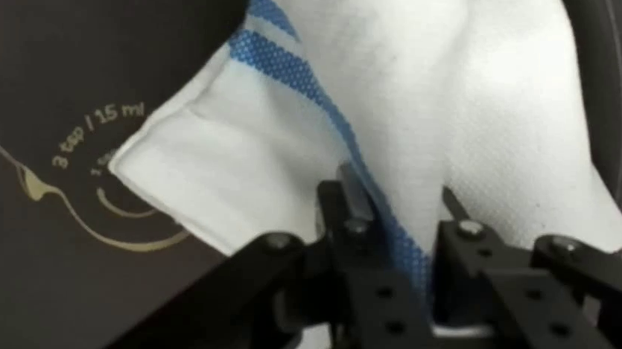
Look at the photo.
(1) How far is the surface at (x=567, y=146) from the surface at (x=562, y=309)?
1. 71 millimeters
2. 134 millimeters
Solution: 1. 71 millimeters
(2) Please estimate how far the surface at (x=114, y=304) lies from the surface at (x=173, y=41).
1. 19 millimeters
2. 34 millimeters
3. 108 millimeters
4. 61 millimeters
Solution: 3. 108 millimeters
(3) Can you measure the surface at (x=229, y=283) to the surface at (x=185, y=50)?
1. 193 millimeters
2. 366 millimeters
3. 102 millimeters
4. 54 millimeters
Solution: 3. 102 millimeters
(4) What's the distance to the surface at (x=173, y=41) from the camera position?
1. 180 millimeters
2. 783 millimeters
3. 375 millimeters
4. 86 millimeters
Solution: 1. 180 millimeters
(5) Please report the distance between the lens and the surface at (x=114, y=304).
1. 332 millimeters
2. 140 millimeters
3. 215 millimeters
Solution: 3. 215 millimeters
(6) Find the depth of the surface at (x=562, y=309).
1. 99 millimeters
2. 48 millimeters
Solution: 1. 99 millimeters
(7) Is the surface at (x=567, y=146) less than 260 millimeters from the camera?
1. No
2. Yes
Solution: 2. Yes
